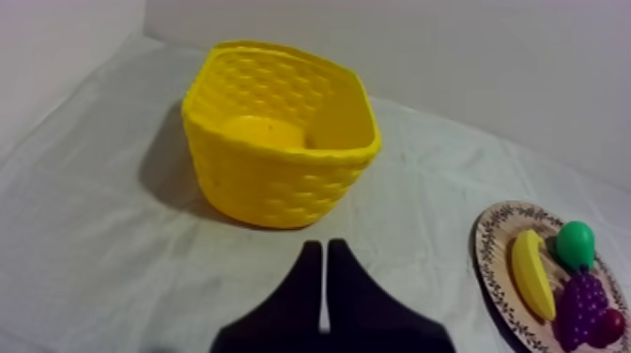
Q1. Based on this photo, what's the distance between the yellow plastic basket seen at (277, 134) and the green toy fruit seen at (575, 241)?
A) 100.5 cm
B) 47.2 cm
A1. B

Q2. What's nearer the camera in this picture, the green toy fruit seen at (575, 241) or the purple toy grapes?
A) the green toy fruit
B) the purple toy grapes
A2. B

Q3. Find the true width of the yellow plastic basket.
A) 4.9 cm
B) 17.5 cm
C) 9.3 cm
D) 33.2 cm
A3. B

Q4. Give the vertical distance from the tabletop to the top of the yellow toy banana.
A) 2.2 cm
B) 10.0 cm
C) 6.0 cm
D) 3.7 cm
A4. D

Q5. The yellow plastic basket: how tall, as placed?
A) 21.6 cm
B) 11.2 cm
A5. B

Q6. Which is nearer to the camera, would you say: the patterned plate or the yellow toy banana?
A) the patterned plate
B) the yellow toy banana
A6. B

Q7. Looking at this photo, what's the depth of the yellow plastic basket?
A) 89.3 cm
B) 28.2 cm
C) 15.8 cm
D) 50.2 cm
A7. D

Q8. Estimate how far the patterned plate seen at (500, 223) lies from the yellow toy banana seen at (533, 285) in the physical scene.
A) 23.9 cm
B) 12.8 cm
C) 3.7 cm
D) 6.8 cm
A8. B

